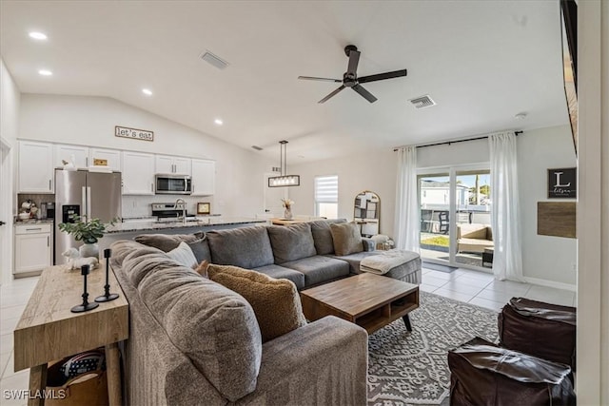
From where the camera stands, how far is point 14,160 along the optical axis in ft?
13.8

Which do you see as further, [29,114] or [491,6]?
[29,114]

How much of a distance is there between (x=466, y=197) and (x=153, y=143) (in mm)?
6480

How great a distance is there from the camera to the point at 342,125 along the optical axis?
16.2ft

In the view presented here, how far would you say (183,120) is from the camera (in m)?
5.87

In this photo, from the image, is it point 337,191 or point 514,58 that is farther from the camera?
point 337,191

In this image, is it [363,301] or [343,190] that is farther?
[343,190]

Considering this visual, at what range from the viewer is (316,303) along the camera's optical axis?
2254 millimetres

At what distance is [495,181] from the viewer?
4.26m

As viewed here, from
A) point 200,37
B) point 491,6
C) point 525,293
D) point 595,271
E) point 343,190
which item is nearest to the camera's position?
point 595,271

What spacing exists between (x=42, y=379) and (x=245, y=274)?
1003 mm

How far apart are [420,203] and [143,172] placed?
5831 mm

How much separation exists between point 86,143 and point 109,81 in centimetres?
134

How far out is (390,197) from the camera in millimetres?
5777

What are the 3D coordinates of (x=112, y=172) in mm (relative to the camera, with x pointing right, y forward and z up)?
(-3570, 4863, 567)

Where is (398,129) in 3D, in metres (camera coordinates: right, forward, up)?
(1.71, 4.76, 1.34)

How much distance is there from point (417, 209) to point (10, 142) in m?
6.94

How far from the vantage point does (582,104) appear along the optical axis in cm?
76

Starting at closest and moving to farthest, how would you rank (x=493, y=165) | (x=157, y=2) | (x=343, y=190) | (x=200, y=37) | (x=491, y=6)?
(x=491, y=6) < (x=157, y=2) < (x=200, y=37) < (x=493, y=165) < (x=343, y=190)

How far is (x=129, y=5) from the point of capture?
2.65 metres

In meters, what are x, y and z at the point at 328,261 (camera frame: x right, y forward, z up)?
(0.32, 3.48, -0.77)

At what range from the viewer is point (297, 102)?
14.0 ft

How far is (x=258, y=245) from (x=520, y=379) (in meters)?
2.61
